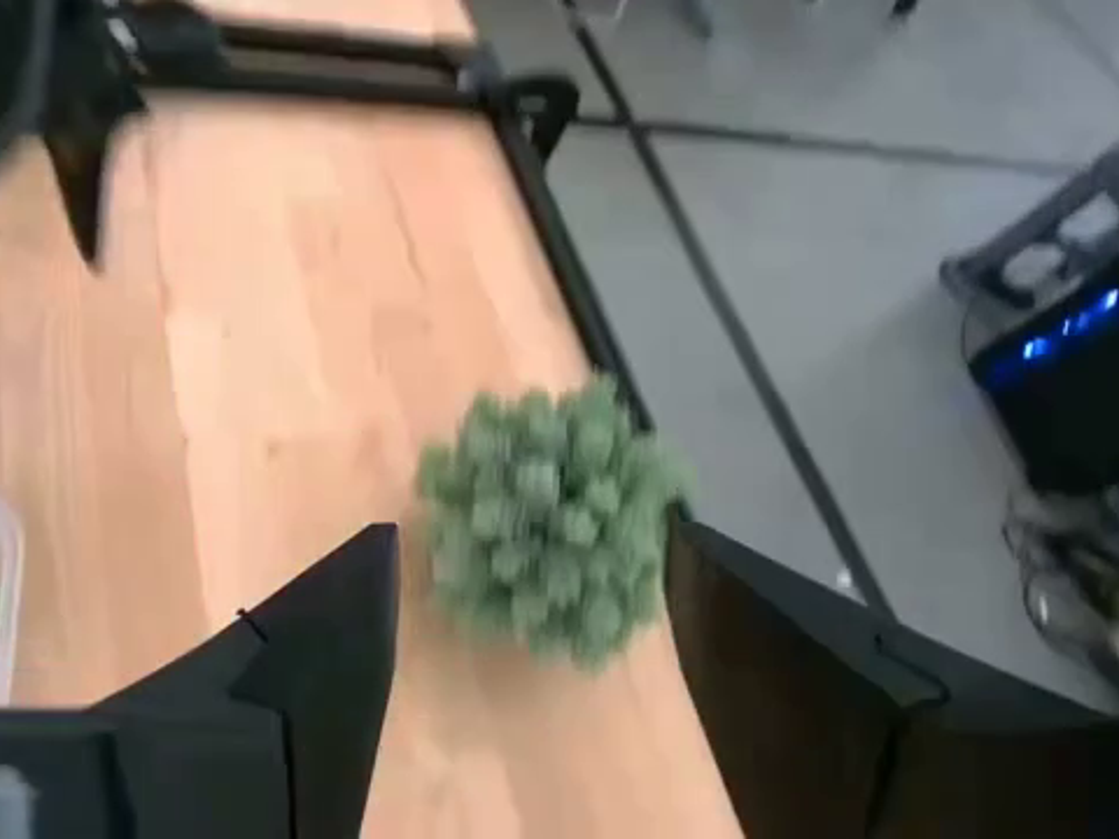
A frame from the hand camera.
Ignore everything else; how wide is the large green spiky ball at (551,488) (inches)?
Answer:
Approximately 4.6 in
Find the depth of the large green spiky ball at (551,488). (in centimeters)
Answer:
Approximately 35.4 cm
